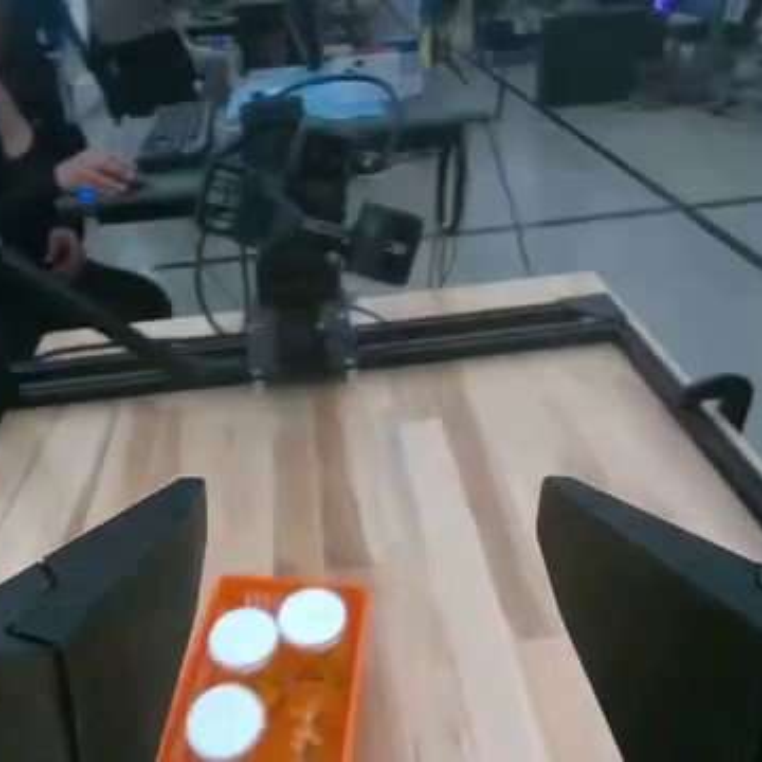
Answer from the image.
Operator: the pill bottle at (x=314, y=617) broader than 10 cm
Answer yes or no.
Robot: no
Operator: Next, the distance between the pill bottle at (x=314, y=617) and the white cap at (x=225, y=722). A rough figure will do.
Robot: 9 cm
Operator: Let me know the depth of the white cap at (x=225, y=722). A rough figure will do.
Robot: 40 cm
